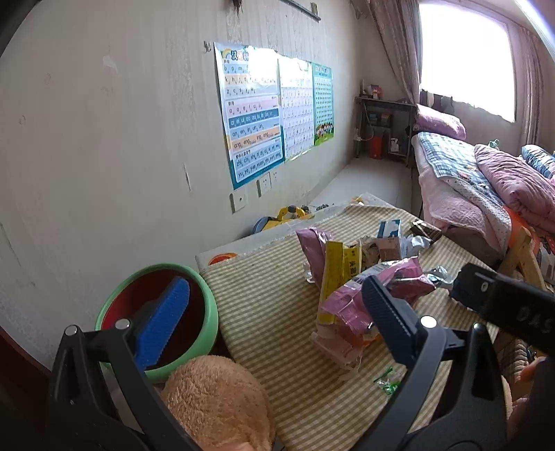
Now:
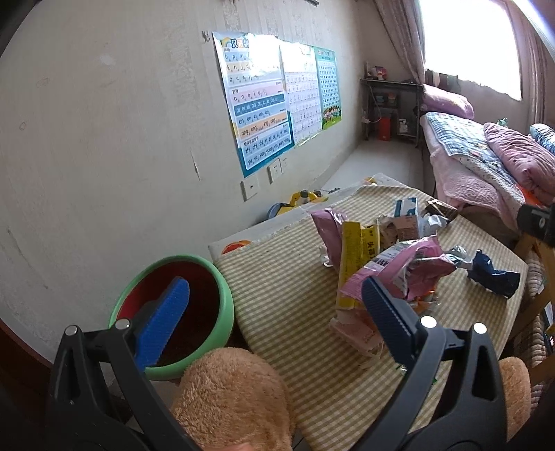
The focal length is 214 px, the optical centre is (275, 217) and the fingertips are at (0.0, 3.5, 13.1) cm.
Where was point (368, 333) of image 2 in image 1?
[346, 348]
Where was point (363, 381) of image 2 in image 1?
[341, 393]
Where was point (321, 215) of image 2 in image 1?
[306, 234]
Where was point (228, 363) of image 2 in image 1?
[211, 370]
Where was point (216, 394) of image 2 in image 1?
[200, 399]
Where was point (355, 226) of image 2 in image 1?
[337, 246]
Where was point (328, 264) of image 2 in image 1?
[311, 280]
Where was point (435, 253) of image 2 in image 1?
[415, 273]
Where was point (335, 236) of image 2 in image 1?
[318, 254]
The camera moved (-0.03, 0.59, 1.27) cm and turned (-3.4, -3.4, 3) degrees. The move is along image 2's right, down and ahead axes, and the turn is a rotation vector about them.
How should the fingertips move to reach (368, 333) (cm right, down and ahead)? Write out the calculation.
Match in image 1: (346, 348)
Lens distortion: too large to triangulate
Estimated depth ≈ 20.8 cm
Right of the camera ≈ 11.0 cm
Down from the camera ≈ 13.7 cm
From the fingertips = (right, down, depth) - fingertips = (11.0, 13.7, 20.8) - (0.0, 3.5, 13.1) = (11.0, 10.2, 7.7) cm
Between the fingers? no
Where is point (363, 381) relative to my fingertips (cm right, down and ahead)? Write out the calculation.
Match in image 1: (341, 393)
Lens distortion: too large to triangulate
Estimated depth ≈ 18.7 cm
Right of the camera ≈ 10.7 cm
Down from the camera ≈ 20.0 cm
From the fingertips = (right, down, depth) - fingertips = (10.7, 20.0, 18.7) - (0.0, 3.5, 13.1) = (10.7, 16.5, 5.6) cm
Between the fingers? no
